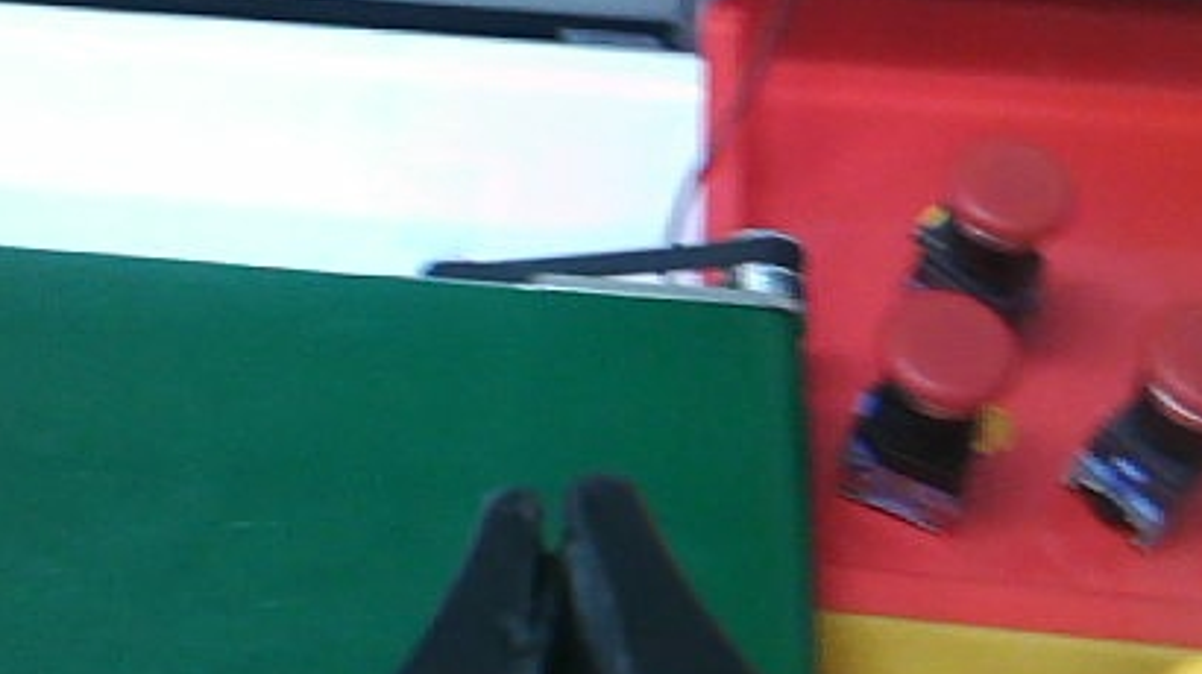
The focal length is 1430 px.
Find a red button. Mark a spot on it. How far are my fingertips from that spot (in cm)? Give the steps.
Where the fingertips would meet: at (572, 599), depth ≈ 11.7 cm
Red button: at (948, 350), depth ≈ 39.4 cm
Ahead = object depth - fingertip depth = 39.4 - 11.7 = 27.7 cm
Right of the fingertips ≈ 10.5 cm
Down from the fingertips ≈ 0.7 cm
Straight-line distance = √(ahead² + right² + down²) = √(27.7² + 10.5² + 0.7²) = 29.6 cm
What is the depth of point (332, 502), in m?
0.374
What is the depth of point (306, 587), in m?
0.360
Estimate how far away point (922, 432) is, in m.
0.409
